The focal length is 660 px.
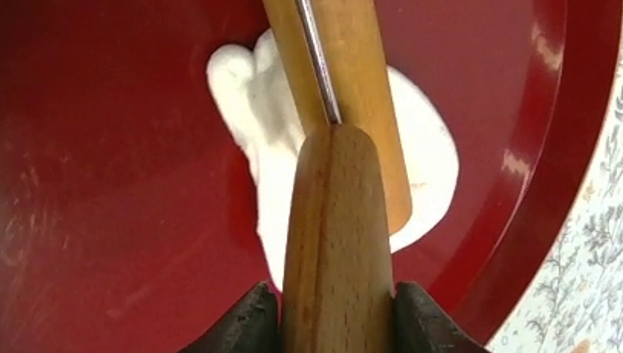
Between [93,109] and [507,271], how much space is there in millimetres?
236

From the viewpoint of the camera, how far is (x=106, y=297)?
8.58 inches

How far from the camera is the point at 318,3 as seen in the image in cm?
17.2

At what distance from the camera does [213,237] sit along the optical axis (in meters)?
0.236

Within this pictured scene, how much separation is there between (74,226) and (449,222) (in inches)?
7.34

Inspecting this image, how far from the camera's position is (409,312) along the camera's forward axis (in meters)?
0.118

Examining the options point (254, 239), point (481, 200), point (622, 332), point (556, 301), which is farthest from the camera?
point (622, 332)

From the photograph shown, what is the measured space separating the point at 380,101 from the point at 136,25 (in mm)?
71

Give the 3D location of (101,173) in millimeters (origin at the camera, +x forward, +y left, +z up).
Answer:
(199, 62, 1)

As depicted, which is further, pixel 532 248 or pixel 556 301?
pixel 556 301

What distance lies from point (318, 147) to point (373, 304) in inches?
2.04

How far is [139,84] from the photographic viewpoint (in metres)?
0.195

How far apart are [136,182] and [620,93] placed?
0.966 ft

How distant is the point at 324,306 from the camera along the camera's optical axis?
0.416 ft

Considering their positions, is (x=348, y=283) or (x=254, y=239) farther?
(x=254, y=239)

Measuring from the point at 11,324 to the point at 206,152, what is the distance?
8.0cm

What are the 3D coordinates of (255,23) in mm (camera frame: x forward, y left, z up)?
(210, 17, 47)

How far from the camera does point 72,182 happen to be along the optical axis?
195mm

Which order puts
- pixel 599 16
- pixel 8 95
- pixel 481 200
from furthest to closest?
pixel 481 200, pixel 599 16, pixel 8 95

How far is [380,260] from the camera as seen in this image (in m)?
0.142

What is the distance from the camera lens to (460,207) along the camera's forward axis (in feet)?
1.057

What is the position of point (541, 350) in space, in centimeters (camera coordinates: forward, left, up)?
(47.5, -17.1, -12.9)

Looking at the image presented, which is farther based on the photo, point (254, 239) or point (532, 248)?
point (532, 248)
